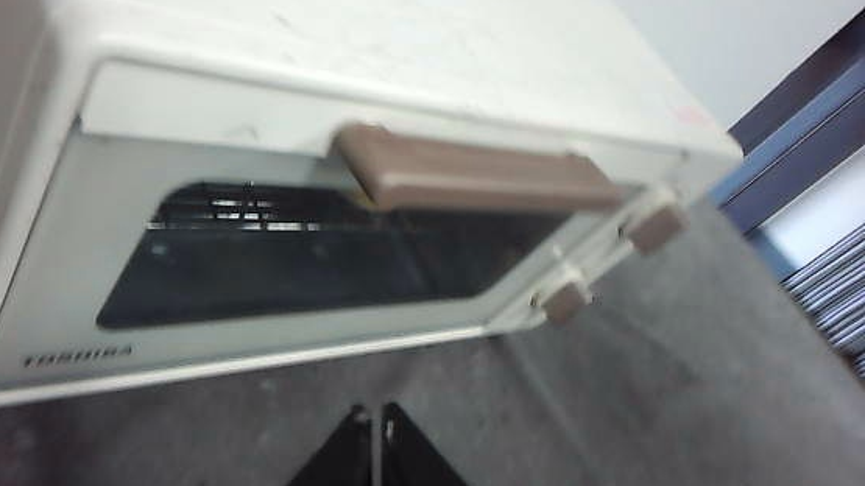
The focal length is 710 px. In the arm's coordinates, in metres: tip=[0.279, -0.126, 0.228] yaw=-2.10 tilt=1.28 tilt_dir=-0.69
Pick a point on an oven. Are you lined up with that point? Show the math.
Oven: at (335, 179)
Where the gripper would land if it went straight down: below the image
Error right in the image: about 0.000 m
Error up in the image: about 0.111 m
Image right, in the arm's axes = (cos(yaw), sin(yaw)) = (cos(-2.10), sin(-2.10)) = (-0.505, -0.863)
Image up, in the arm's axes = (-sin(yaw), cos(yaw)) = (0.863, -0.505)
Move = error right * image right + error up * image up = 0.000 * (-0.505, -0.863) + 0.111 * (0.863, -0.505) = (0.096, -0.056) m
Target = tip + move = (0.279, -0.126) + (0.096, -0.056) = (0.375, -0.182) m
Length of the move = sqrt(0.096^2 + (-0.056)^2) = 0.111 m
Lined up (within 0.02 m)? 0.111 >= 0.02, so no
